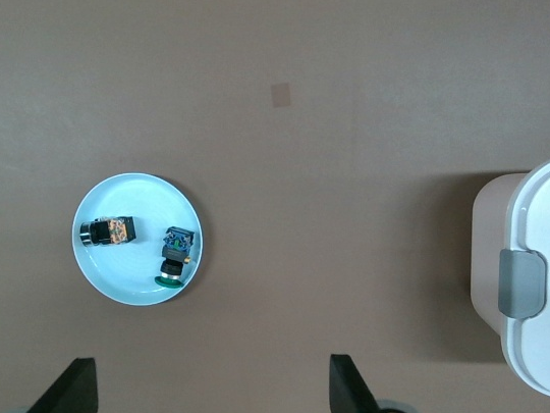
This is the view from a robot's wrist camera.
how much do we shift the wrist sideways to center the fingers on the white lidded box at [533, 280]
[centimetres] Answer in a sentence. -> The left-right offset of the white lidded box at [533, 280] with respect to the end effector is 28.2 centimetres right.
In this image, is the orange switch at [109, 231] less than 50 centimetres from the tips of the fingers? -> yep
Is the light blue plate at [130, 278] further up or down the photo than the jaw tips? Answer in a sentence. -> In the photo, the light blue plate at [130, 278] appears further up.
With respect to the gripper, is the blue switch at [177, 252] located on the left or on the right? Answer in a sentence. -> The side of the gripper that the blue switch at [177, 252] is on is the left.
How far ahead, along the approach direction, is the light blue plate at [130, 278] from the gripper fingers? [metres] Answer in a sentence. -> To be level with the light blue plate at [130, 278], the gripper must still advance 0.397 metres.
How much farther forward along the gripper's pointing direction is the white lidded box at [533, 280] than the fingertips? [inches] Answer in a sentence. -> Ignoring sideways offset, the white lidded box at [533, 280] is ahead of the fingertips along the gripper's axis by 7.8 inches.
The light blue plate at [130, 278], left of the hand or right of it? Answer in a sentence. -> To line up with the light blue plate at [130, 278], the gripper must shift left.
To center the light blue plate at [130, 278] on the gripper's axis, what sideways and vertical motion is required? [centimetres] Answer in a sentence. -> To line the gripper up with the light blue plate at [130, 278] in its own frame, it should move 14.8 centimetres left and 6.5 centimetres down.
